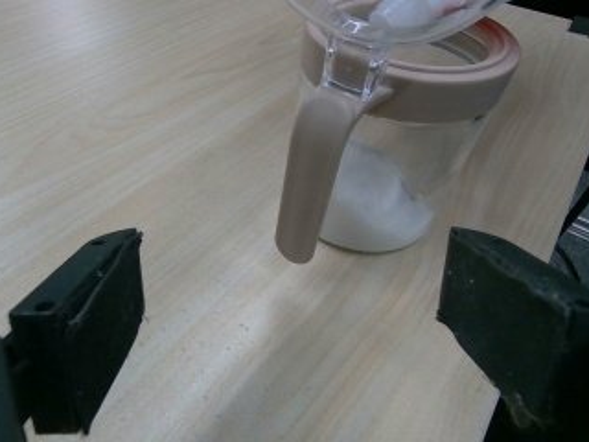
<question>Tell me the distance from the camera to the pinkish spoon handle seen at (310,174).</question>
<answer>13.3 centimetres from the camera.</answer>
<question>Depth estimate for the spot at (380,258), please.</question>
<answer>About 19.9 centimetres.</answer>
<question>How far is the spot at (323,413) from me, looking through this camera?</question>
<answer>Roughly 14.7 centimetres.</answer>
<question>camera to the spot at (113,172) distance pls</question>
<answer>Roughly 21.9 centimetres from the viewpoint.</answer>
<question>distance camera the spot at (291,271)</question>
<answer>I'd say 18.8 centimetres.</answer>
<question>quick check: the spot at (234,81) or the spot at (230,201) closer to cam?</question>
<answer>It looks like the spot at (230,201) is nearer.</answer>
